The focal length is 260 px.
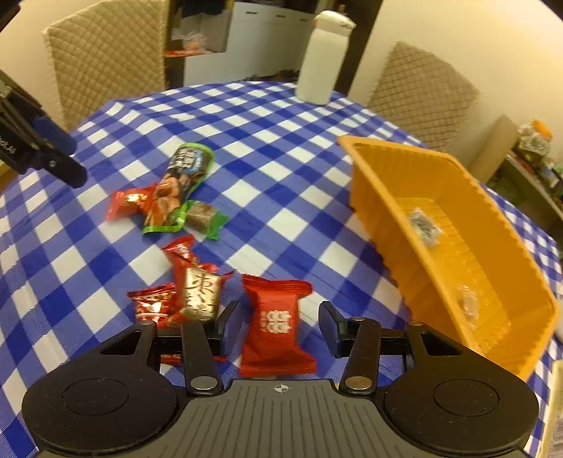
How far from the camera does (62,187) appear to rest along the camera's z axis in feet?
0.681

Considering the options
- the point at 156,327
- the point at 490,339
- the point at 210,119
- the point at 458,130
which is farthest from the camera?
the point at 458,130

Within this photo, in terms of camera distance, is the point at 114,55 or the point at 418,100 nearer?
the point at 114,55

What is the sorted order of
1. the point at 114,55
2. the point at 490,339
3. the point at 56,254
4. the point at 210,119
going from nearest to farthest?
the point at 56,254 → the point at 490,339 → the point at 210,119 → the point at 114,55

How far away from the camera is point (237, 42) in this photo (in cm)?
177.2

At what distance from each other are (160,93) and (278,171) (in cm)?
28.8

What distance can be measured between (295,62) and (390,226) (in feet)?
10.327

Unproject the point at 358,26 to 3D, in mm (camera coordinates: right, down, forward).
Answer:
(842, -2363, 2049)

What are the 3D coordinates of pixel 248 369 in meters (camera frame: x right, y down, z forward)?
(-0.019, 0.075, 0.145)

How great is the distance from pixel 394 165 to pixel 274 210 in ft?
0.508

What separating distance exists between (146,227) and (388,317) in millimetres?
212

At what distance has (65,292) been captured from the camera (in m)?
0.151

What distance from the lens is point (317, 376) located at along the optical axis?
0.530 feet

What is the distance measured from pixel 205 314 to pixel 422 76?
47.18 inches

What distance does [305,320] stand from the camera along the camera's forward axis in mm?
187

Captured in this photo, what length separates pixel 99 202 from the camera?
0.210 m

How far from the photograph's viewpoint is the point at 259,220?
0.235 m

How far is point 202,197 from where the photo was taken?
240 mm

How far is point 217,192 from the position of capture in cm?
24.7

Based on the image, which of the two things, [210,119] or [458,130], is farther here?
[458,130]

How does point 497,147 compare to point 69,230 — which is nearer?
point 69,230

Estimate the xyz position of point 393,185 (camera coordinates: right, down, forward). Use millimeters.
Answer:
(137, -71, 296)

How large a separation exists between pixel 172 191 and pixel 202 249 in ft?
0.188
